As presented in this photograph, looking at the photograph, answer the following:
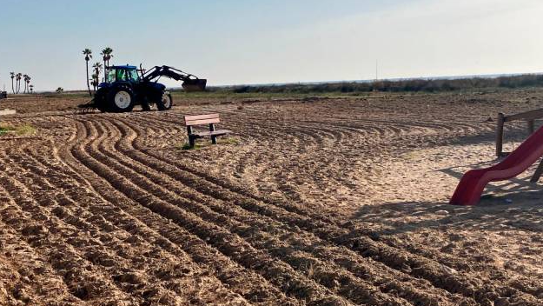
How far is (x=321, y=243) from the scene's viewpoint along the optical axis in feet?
20.6

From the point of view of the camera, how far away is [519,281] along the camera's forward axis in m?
4.99

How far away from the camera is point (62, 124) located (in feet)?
73.7

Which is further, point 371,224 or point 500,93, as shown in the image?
point 500,93

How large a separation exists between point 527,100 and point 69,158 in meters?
23.4

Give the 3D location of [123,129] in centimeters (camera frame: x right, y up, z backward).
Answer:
(-434, 68, -1983)

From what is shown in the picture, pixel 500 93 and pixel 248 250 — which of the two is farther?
pixel 500 93

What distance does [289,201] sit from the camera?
8323mm

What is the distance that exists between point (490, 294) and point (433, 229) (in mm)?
1987

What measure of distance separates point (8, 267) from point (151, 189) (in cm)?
366

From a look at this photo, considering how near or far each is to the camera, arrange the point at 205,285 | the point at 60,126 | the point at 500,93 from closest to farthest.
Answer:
the point at 205,285, the point at 60,126, the point at 500,93

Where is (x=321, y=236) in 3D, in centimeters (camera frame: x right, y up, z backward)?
(49, -80, -657)

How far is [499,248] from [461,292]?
126 cm

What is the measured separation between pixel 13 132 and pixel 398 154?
1130cm

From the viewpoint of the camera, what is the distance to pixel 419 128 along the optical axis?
722 inches

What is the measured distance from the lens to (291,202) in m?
8.20

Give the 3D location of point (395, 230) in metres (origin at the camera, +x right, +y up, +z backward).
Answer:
(1.22, -0.76, -6.67)

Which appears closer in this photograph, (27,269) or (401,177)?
(27,269)

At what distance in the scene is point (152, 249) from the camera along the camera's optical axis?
6244mm

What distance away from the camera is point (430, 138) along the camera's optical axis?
15.6 metres

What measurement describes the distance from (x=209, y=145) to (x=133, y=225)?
303 inches

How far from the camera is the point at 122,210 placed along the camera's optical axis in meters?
7.96

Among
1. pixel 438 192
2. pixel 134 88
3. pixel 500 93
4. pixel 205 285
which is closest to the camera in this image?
pixel 205 285
